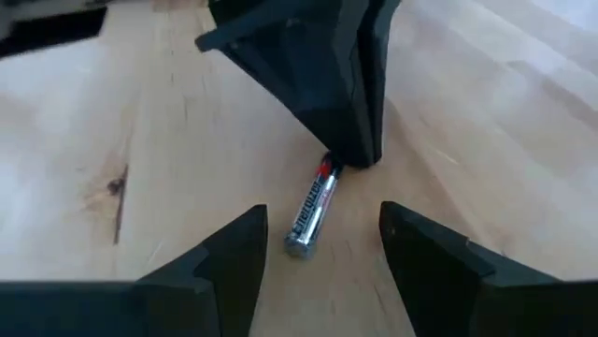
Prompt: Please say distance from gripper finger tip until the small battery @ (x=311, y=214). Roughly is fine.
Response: 1 cm

